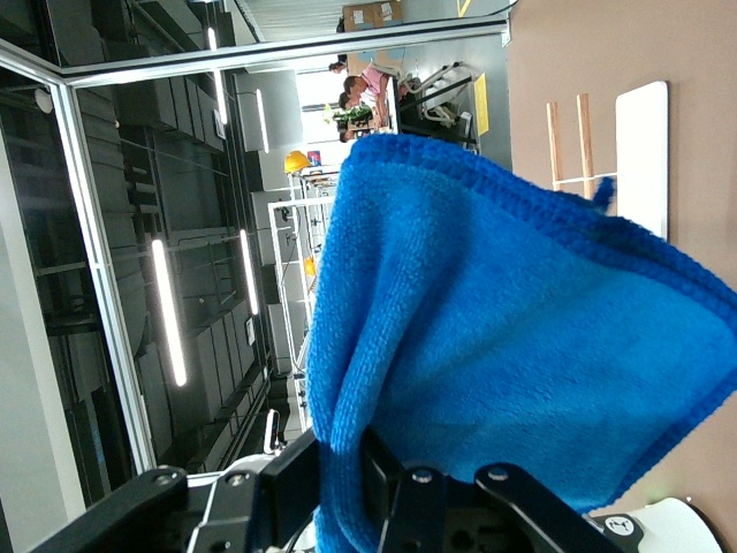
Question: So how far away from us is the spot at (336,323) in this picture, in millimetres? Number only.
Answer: 135

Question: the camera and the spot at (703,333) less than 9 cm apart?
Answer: No.

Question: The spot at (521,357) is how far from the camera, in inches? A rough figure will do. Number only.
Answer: 6

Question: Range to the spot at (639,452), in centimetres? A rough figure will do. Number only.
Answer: 15

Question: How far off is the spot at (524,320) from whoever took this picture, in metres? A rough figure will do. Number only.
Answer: 0.14

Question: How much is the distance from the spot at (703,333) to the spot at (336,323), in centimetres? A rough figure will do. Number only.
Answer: 12

